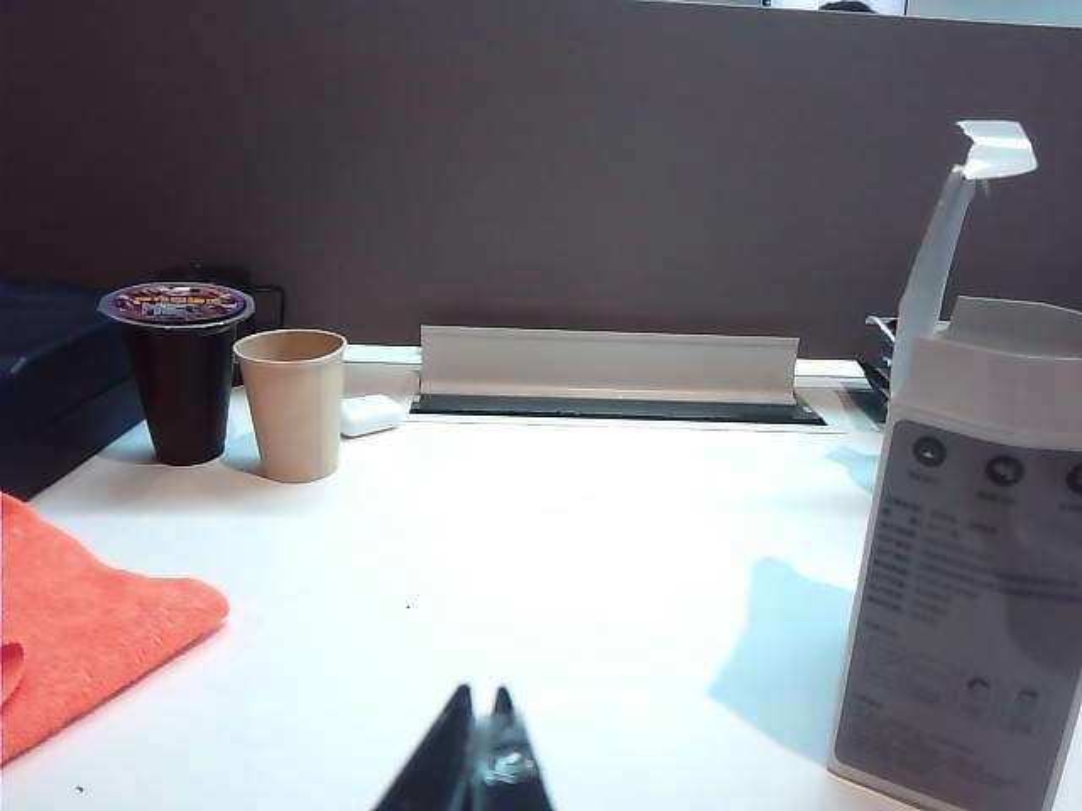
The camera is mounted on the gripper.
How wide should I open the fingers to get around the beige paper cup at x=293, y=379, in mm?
58 millimeters.
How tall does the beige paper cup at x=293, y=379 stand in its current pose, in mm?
93 millimeters.
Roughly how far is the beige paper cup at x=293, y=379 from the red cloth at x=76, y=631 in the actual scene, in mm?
195 millimeters.
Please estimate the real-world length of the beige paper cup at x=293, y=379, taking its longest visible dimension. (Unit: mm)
111 millimeters.
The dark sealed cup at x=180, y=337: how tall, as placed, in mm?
119 millimeters.
